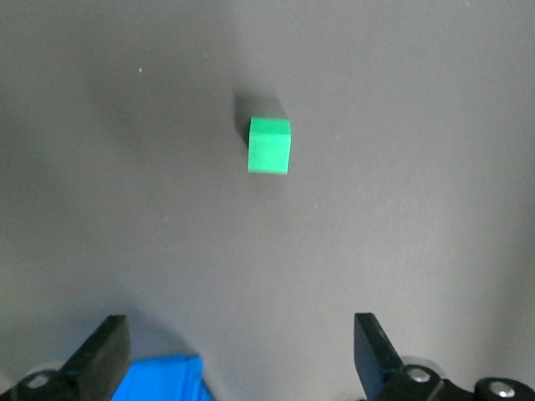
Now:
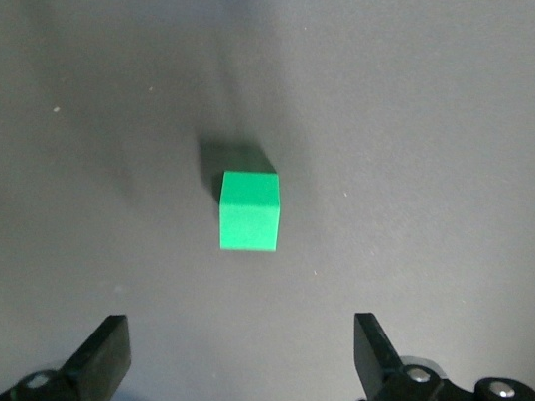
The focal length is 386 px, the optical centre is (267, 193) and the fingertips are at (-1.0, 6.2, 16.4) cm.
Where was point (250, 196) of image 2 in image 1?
[270, 130]
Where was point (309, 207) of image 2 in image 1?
[311, 148]
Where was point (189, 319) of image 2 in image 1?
[216, 248]
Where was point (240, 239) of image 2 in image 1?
[262, 163]
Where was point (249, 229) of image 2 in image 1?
[269, 156]
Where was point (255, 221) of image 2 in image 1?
[273, 150]
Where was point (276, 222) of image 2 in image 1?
[288, 152]
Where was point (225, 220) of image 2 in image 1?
[252, 149]
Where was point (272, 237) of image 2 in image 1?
[285, 163]
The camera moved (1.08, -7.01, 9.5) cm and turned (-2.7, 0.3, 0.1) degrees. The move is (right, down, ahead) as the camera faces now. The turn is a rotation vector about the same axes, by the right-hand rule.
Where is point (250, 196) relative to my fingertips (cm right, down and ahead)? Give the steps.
Same point in image 1: (270, 130)
Lens distortion: small
Corrected for the turn = (270, 130) rotated by (2.7, -0.3, -0.1) degrees = (268, 111)
Shift in y = 111 - 196 = -85 px
Pixels from centre = 111 - 193 = -82 px
Depth = (focal length * move down - pixels from centre * move ahead) / shift = (386 * (-7.01) - (-82) * 9.5) / (-85) = (-2705.86 - (-779)) / (-85) = -1926.86 / (-85) = 22.7 cm
Right of the camera = (x - centre x) * depth / focal length = (250 - 267) * 22.7 / 386 = -1.0 cm
Down from the camera = (y - centre y) * depth / focal length = (196 - 193) * 22.7 / 386 = 0.2 cm
From the fingertips = (right, down, depth) - fingertips = (-1.0, 0.2, 22.7) - (-1.0, 6.2, 16.4) = (0.0, -6.0, 6.3) cm
Would closing now pinch that exact spot? no
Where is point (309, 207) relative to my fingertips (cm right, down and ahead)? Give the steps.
Same point in image 1: (311, 148)
Lens distortion: small
Corrected for the turn = (311, 148) rotated by (2.7, -0.3, -0.1) degrees = (309, 129)
Shift in y = 129 - 207 = -78 px
Pixels from centre = 129 - 193 = -64 px
Depth = (focal length * move down - pixels from centre * move ahead) / shift = (386 * (-7.01) - (-64) * 9.5) / (-78) = (-2705.86 - (-608)) / (-78) = -2097.86 / (-78) = 26.9 cm
Right of the camera = (x - centre x) * depth / focal length = (309 - 267) * 26.9 / 386 = 2.9 cm
Down from the camera = (y - centre y) * depth / focal length = (207 - 193) * 26.9 / 386 = 1.0 cm
From the fingertips = (right, down, depth) - fingertips = (2.9, 1.0, 26.9) - (-1.0, 6.2, 16.4) = (3.9, -5.2, 10.5) cm
Would closing now pinch that exact spot? no
